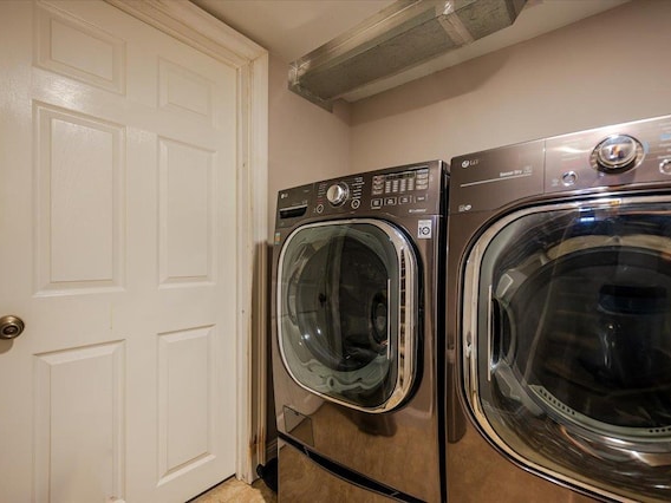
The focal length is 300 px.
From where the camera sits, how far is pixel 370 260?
106 cm

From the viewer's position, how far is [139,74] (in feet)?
4.04

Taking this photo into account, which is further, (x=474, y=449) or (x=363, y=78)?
(x=363, y=78)

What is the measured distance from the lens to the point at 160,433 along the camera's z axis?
128cm

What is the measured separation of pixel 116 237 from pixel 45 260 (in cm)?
20

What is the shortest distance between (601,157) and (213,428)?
5.69ft

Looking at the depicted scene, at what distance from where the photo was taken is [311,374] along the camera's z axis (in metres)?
1.17

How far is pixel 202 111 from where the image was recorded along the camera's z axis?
4.63 ft

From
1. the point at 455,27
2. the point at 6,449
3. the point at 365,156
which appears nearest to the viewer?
the point at 6,449

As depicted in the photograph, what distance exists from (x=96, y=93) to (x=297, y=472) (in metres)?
1.60

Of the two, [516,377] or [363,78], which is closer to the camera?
[516,377]

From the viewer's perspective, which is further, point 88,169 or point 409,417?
point 88,169

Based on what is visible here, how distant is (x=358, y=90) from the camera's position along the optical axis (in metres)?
1.88

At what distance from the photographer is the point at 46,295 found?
1.03 metres

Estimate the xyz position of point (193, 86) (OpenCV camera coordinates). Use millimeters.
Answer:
(-629, -733, 1381)

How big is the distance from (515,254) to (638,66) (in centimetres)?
120

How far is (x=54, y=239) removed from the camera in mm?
1047

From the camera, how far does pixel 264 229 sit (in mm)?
1548

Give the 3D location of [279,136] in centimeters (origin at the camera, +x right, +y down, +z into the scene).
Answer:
(-30, -62, 166)

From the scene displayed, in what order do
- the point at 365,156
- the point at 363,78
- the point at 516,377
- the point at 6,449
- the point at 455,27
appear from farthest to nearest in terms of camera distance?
the point at 365,156
the point at 363,78
the point at 455,27
the point at 6,449
the point at 516,377

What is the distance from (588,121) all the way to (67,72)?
2052 mm

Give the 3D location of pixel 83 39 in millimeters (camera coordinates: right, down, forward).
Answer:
(-882, -745, 1107)

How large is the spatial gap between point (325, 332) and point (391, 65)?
1.32 m
